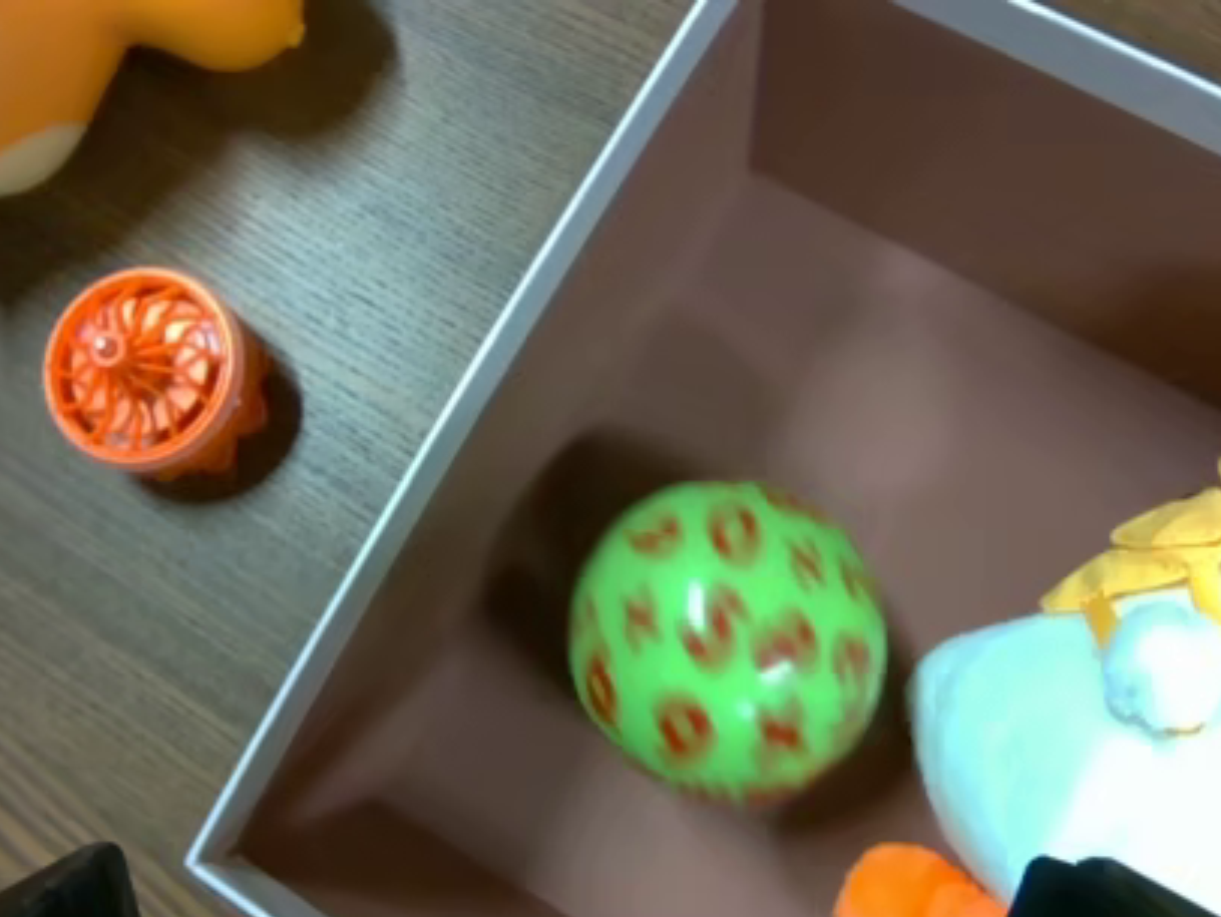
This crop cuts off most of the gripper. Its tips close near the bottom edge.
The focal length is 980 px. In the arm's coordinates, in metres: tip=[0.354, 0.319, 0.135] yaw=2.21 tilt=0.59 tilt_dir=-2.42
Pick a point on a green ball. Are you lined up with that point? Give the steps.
Green ball: pixel (726, 617)
Spot straight below the gripper: (645, 774)
Gap right in the picture ≈ 0.016 m
Gap up in the picture ≈ 0.033 m
Picture right, in the arm's axes = (cos(yaw), sin(yaw)) = (cos(2.21), sin(2.21)) = (-0.597, 0.803)
Picture up, in the arm's axes = (-sin(yaw), cos(yaw)) = (-0.803, -0.597)
Move = gap right × picture right + gap up × picture up = 0.016 × (-0.597, 0.803) + 0.033 × (-0.803, -0.597) = (-0.036, -0.007) m
Goal = tip + move = (0.354, 0.319) + (-0.036, -0.007) = (0.318, 0.312) m
Length of the move = √((-0.036)² + (-0.007)²) = 0.037 m
Lined up (within 0.02 m)? 0.037 ≥ 0.02, so no
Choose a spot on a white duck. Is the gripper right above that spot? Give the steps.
White duck: pixel (1174, 726)
Spot straight below the gripper: (645, 774)
Gap right in the picture ≈ 0.089 m
Gap up in the picture ≈ 0.015 m
Picture right, in the arm's axes = (cos(yaw), sin(yaw)) = (cos(2.21), sin(2.21)) = (-0.597, 0.803)
Picture up, in the arm's axes = (-sin(yaw), cos(yaw)) = (-0.803, -0.597)
Move = gap right × picture right + gap up × picture up = 0.089 × (-0.597, 0.803) + 0.015 × (-0.803, -0.597) = (-0.065, 0.063) m
Goal = tip + move = (0.354, 0.319) + (-0.065, 0.063) = (0.289, 0.382) m
Length of the move = √((-0.065)² + 0.063²) = 0.091 m
Lined up (within 0.02 m)? 0.091 ≥ 0.02, so no
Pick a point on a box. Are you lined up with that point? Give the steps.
Box: pixel (939, 257)
Spot straight below the gripper: (645, 774)
Gap right in the picture ≈ 0.075 m
Gap up in the picture ≈ 0.129 m
Picture right, in the arm's axes = (cos(yaw), sin(yaw)) = (cos(2.21), sin(2.21)) = (-0.597, 0.803)
Picture up, in the arm's axes = (-sin(yaw), cos(yaw)) = (-0.803, -0.597)
Move = gap right × picture right + gap up × picture up = 0.075 × (-0.597, 0.803) + 0.129 × (-0.803, -0.597) = (-0.148, -0.017) m
Goal = tip + move = (0.354, 0.319) + (-0.148, -0.017) = (0.206, 0.302) m
Length of the move = √((-0.148)² + (-0.017)²) = 0.149 m
Lined up (within 0.02 m)? 0.149 ≥ 0.02, so no
